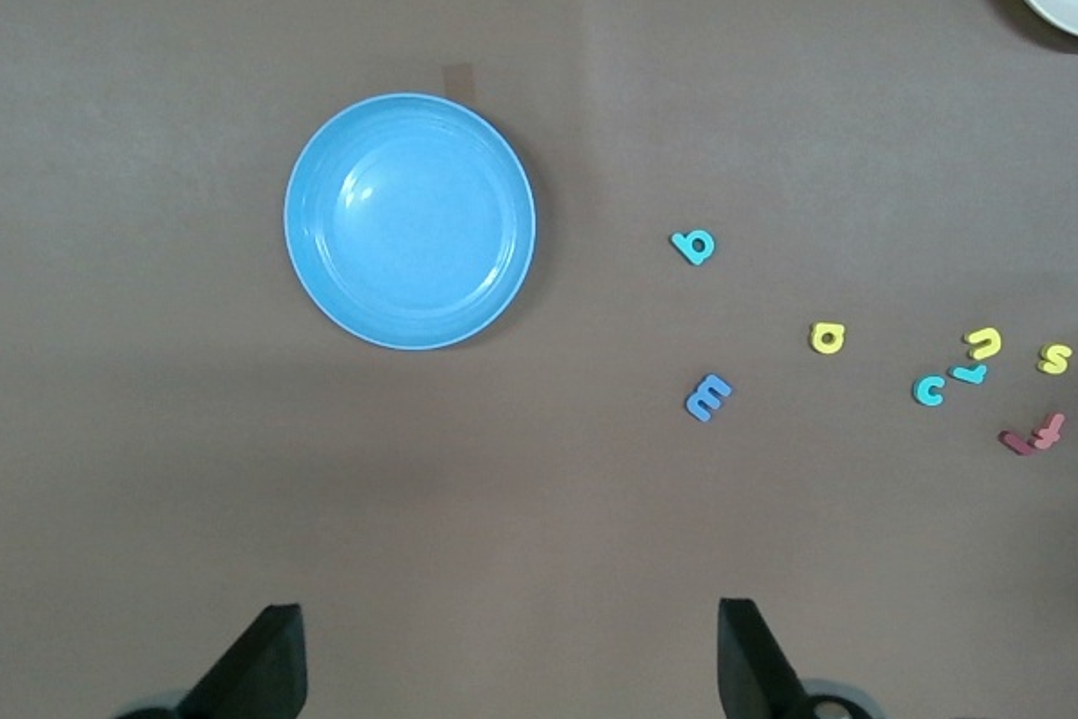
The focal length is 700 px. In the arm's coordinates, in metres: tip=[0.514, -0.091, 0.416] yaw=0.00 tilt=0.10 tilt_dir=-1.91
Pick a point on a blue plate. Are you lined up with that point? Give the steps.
Blue plate: pixel (411, 224)
Spot straight below the gripper: (563, 335)
Error right in the image ≈ -0.120 m
Error up in the image ≈ 0.094 m
Image right, in the arm's axes = (cos(yaw), sin(yaw)) = (cos(0.00), sin(0.00)) = (1.000, 0.000)
Image up, in the arm's axes = (-sin(yaw), cos(yaw)) = (0.000, 1.000)
Move = error right · image right + error up · image up = -0.120 · (1.000, 0.000) + 0.094 · (0.000, 1.000) = (-0.120, 0.094) m
Goal = tip + move = (0.514, -0.091) + (-0.120, 0.094) = (0.394, 0.003) m
Distance to move = √((-0.120)² + 0.094²) = 0.152 m
Lined up (within 0.02 m)? 0.152 ≥ 0.02, so no
